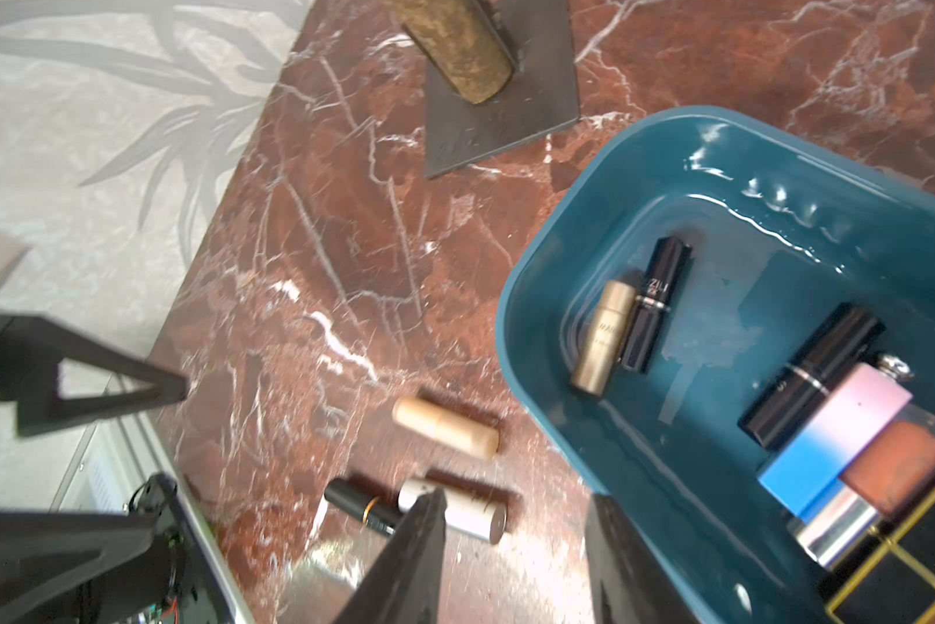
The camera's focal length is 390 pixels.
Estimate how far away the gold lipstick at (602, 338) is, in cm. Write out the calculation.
Real size ~ 6.4 cm
Edge pixels: (585, 391), (622, 282)
Apparent size = sqrt((622 - 585)**2 + (391 - 282)**2) = 115 px
Depth = focal length * real size / apparent size = 390 * 6.4 / 115 = 21.7 cm
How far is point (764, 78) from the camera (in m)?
0.241
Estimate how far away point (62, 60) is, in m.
0.426
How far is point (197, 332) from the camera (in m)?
0.485
